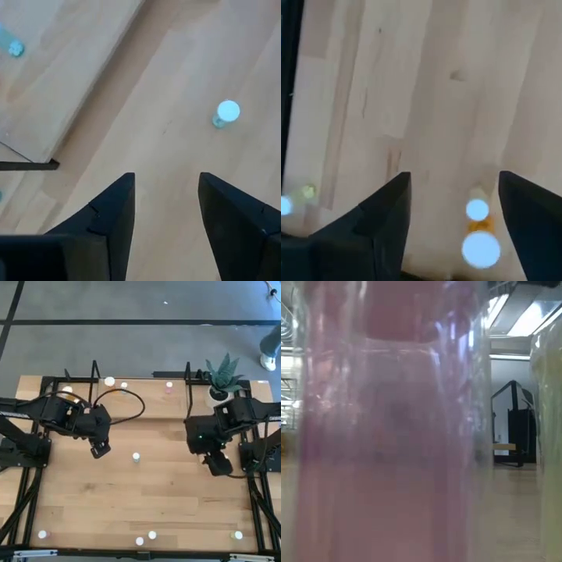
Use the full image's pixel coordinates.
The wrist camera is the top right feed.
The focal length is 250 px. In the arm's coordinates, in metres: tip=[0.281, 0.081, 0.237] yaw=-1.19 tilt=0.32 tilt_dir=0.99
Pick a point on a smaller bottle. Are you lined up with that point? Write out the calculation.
Smaller bottle: at (476, 210)
Where the gripper would land: (473, 134)
Error right in the image ≈ 0.007 m
Error up in the image ≈ -0.088 m
Image right, in the arm's axes = (cos(yaw), sin(yaw)) = (cos(-1.19), sin(-1.19)) = (0.372, -0.928)
Image up, in the arm's axes = (-sin(yaw), cos(yaw)) = (0.928, 0.372)
Move = error right × image right + error up × image up = 0.007 × (0.372, -0.928) + (-0.088) × (0.928, 0.372) = (-0.079, -0.039) m
Goal = tip + move = (0.281, 0.081) + (-0.079, -0.039) = (0.202, 0.042) m
Distance to move = √((-0.079)² + (-0.039)²) = 0.088 m
Lined up (within 0.02 m)? 0.088 ≥ 0.02, so no
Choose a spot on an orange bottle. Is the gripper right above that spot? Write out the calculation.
Orange bottle: at (478, 246)
Where the gripper would land: (473, 134)
Error right in the image ≈ 0.011 m
Error up in the image ≈ -0.129 m
Image right, in the arm's axes = (cos(yaw), sin(yaw)) = (cos(-1.19), sin(-1.19)) = (0.372, -0.928)
Image up, in the arm's axes = (-sin(yaw), cos(yaw)) = (0.928, 0.372)
Move = error right × image right + error up × image up = 0.011 × (0.372, -0.928) + (-0.129) × (0.928, 0.372) = (-0.116, -0.058) m
Goal = tip + move = (0.281, 0.081) + (-0.116, -0.058) = (0.165, 0.023) m
Distance to move = √((-0.116)² + (-0.058)²) = 0.130 m
Lined up (within 0.02 m)? 0.130 ≥ 0.02, so no
